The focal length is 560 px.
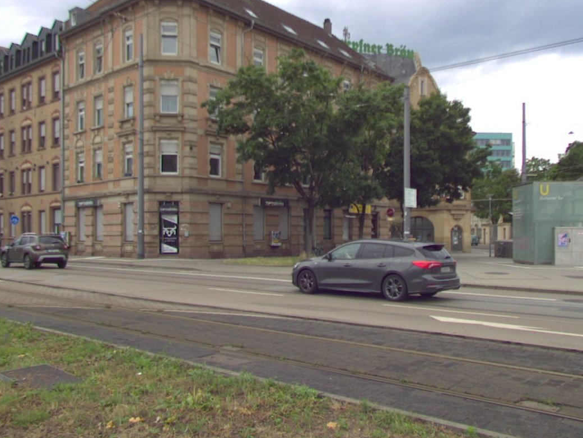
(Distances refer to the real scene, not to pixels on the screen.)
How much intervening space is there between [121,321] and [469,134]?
32962 millimetres

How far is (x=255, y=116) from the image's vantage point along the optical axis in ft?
106

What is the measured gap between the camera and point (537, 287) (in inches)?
642

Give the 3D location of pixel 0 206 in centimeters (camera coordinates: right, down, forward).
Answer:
(-2459, -104, 4743)

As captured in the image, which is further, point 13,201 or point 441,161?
point 13,201

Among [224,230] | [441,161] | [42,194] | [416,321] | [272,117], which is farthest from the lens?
[42,194]

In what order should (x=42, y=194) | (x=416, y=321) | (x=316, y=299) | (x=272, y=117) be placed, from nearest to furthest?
1. (x=416, y=321)
2. (x=316, y=299)
3. (x=272, y=117)
4. (x=42, y=194)

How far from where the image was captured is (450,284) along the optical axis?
479 inches

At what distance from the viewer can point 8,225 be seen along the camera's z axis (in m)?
46.5

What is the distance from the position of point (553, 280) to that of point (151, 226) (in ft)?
74.3

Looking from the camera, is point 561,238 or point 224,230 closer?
point 561,238

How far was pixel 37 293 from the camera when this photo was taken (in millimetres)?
14932

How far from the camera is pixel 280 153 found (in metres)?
29.2

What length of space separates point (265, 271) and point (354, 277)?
456 inches

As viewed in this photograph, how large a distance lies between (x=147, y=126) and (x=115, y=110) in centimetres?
381

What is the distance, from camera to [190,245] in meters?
33.5

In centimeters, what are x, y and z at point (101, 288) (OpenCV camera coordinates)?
(-556, 198, 1641)

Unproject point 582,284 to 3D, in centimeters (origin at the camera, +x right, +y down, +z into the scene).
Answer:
(894, 195, 1705)

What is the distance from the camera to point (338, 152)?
29696 mm

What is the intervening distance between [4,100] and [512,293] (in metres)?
45.3

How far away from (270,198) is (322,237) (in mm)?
6769

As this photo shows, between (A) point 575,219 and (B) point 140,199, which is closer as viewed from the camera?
(A) point 575,219

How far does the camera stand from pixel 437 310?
444 inches
